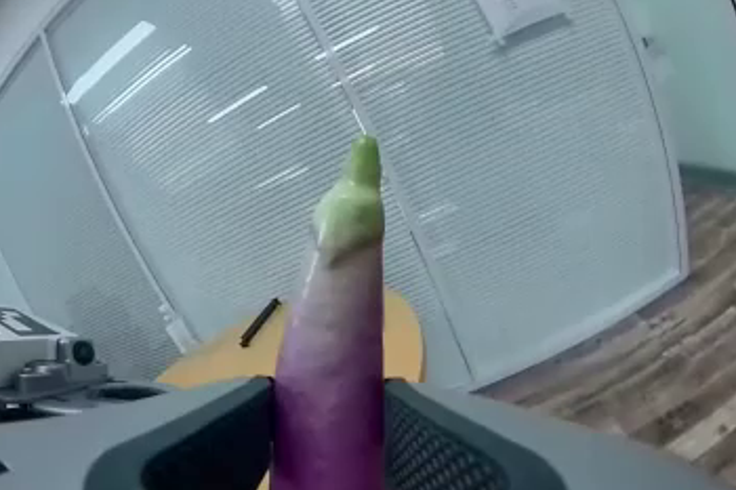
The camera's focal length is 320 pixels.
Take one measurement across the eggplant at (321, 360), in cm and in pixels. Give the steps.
Physical size: about 3.7 cm
Opposite edges: (276, 360), (383, 360)
Apparent size = 383 - 276 = 107 px
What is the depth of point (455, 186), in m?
1.046
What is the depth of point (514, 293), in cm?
110.5
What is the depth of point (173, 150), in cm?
113.7
